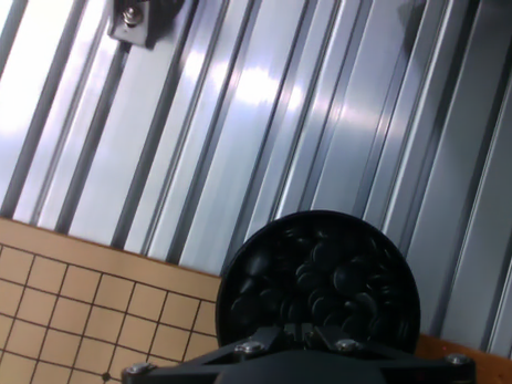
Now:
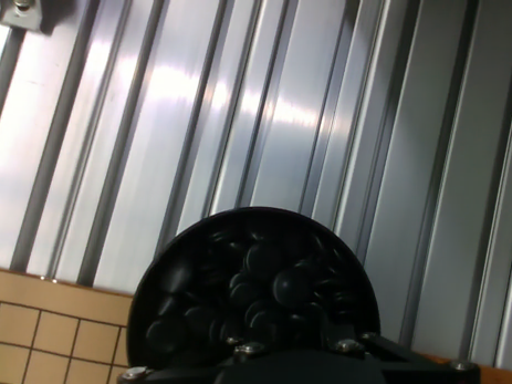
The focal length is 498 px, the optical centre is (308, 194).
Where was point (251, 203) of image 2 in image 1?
[313, 202]
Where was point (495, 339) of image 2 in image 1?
out of view
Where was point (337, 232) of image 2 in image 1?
[384, 234]
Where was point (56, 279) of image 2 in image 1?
[149, 257]
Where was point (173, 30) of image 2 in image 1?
[255, 51]
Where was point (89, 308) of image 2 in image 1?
[175, 282]
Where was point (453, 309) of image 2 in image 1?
[478, 306]
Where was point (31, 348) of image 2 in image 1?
[126, 312]
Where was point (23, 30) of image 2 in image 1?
[129, 44]
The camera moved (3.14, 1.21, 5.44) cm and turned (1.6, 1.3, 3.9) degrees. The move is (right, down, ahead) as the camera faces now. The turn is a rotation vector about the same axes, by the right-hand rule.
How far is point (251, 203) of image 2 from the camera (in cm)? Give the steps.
Match in image 1: (313, 202)
Lens distortion: small
Corrected for the turn = (313, 202) rotated by (-1.6, -1.3, -3.9) degrees = (303, 216)
Parallax in x = 303 - 251 = 52 px
Pixels from centre = 303 - 308 = -5 px
Depth = (focal length * move right - pixels from centre * move ahead) / parallax = (498 * 3.14 - (-5) * 5.44) / 52 = (1563.72 - (-27.2)) / 52 = 1590.92 / 52 = 30.6 cm
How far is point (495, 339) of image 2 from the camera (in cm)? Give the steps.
Match in image 1: out of view, so can't triangulate
Depth by eye: about 32.3 cm
